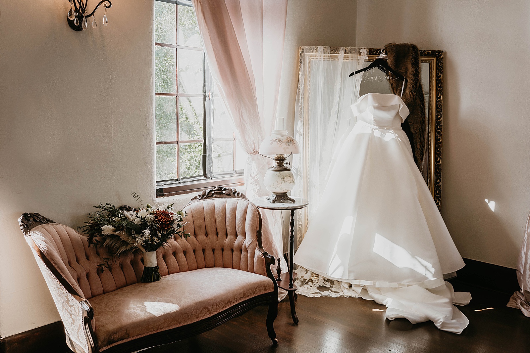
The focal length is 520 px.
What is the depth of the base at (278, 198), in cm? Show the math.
Edges: (265, 199), (293, 198)
Physical size ≈ 17.9 cm
Size in pixels = √((293 - 265)² + (199 - 198)²) = 28 px
Depth = focal length × physical size / size in pixels = 520 × 17.9 / 28 = 332.4 cm
